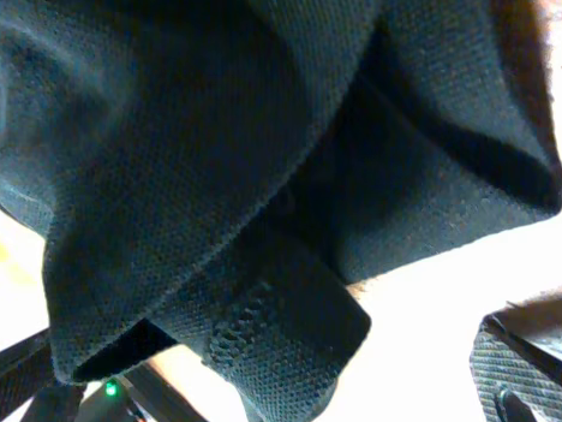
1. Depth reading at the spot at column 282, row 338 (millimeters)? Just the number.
78
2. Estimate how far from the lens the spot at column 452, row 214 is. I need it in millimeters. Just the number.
79
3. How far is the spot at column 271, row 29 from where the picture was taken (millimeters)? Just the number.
74
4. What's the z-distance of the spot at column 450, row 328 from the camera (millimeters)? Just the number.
98
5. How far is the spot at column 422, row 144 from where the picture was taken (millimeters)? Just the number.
76
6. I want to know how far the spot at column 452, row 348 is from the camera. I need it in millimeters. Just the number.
101
